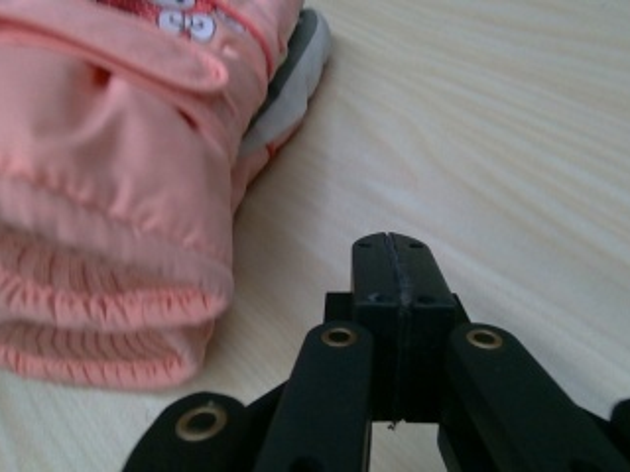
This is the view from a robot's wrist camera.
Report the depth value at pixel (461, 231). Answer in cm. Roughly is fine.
Approximately 16 cm
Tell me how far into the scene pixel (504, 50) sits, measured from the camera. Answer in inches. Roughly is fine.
Approximately 8 in
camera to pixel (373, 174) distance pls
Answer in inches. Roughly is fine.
Approximately 7 in
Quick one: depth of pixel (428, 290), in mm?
Approximately 79 mm
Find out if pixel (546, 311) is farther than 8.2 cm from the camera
Yes
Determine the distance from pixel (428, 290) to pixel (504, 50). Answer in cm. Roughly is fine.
Approximately 18 cm
